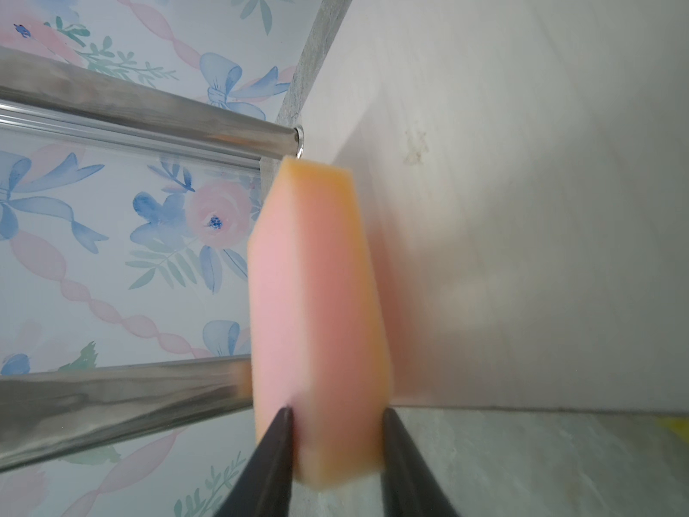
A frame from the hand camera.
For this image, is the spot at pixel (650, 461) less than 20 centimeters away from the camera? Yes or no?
Yes.
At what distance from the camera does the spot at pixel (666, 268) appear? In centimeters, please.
Roughly 6.1 centimeters.
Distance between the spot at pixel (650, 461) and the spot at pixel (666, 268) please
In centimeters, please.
Roughly 9.1 centimeters.
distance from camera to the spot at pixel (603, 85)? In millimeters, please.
Roughly 72 millimeters.
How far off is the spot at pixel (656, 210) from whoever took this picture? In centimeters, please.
Roughly 6.3 centimeters.
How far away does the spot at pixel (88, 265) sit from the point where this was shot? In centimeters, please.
Roughly 44.0 centimeters.
